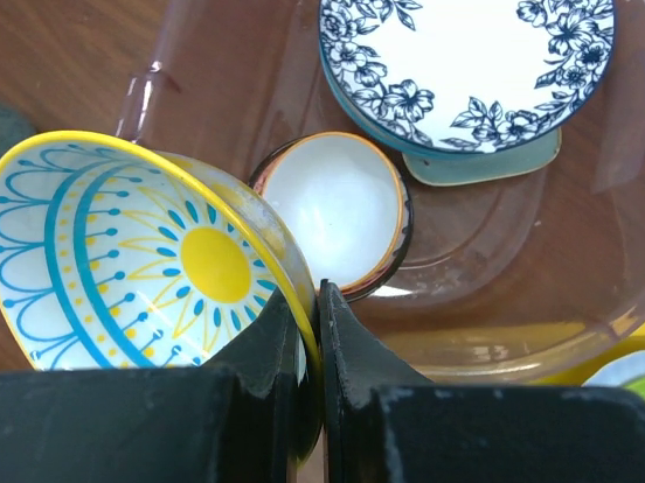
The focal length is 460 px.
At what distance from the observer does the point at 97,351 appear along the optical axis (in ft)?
0.59

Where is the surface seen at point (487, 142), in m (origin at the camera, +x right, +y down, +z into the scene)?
(0.117, -0.070, 0.325)

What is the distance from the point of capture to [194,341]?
0.623 ft

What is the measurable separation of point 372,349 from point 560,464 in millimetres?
59

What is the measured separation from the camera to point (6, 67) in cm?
43.8

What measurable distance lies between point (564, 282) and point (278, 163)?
0.27 metres

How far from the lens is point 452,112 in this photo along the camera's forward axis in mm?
341

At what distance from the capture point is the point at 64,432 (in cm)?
3.1

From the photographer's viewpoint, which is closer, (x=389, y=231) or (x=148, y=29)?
(x=389, y=231)

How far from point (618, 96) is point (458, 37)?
127 millimetres

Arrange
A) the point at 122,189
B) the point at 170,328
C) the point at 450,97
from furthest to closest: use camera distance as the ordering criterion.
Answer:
1. the point at 450,97
2. the point at 170,328
3. the point at 122,189

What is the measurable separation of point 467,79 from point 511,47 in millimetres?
43

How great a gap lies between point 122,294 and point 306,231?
0.18m

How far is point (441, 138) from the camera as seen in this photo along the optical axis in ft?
1.08

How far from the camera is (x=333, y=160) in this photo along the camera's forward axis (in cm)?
34.0

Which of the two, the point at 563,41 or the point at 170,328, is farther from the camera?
the point at 563,41

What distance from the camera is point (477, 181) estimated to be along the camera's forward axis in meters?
0.38

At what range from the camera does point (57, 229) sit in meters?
0.17

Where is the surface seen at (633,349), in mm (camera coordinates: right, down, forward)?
(242, 84, 359)

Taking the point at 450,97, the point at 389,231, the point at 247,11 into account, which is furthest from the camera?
the point at 247,11

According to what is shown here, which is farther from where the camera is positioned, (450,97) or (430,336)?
(430,336)

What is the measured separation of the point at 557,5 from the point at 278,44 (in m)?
0.24

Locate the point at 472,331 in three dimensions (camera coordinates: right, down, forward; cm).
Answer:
(12.8, 7.7, 39.3)
